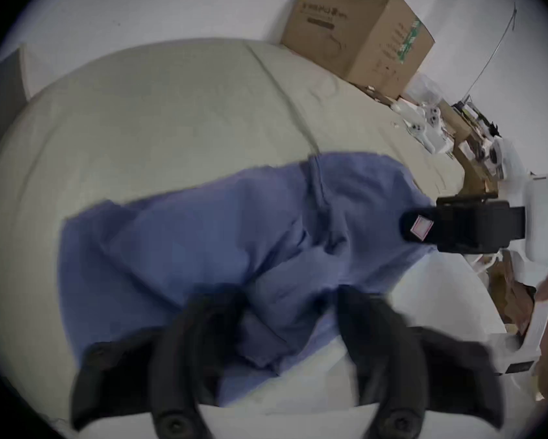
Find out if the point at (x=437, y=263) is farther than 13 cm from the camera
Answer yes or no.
yes
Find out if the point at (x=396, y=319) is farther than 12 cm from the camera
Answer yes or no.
no
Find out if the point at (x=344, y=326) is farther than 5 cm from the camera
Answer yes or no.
yes
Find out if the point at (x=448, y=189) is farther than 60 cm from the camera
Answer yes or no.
no
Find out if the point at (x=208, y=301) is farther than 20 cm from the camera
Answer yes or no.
no
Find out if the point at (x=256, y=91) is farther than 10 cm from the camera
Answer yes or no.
yes
